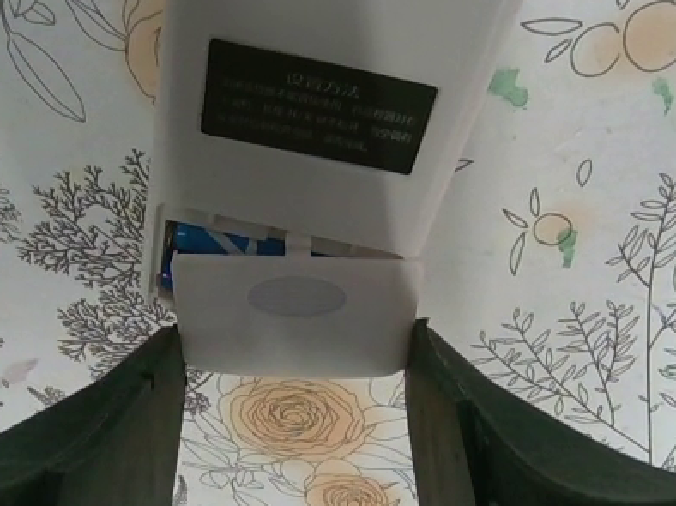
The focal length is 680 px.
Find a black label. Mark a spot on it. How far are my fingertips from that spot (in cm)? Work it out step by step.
Where the fingertips would meet: at (298, 341), depth ≈ 14.9 cm
Black label: at (271, 100), depth ≈ 10.9 cm
Ahead = object depth - fingertip depth = 10.9 - 14.9 = -4.0 cm
Right of the fingertips ≈ -0.4 cm
Down from the fingertips ≈ -4.4 cm
Distance = sqrt(ahead^2 + right^2 + down^2) = sqrt((-4.0)^2 + (-0.4)^2 + (-4.4)^2) = 6.0 cm
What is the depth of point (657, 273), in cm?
14.8
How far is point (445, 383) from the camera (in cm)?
10.7
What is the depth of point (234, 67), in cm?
10.6
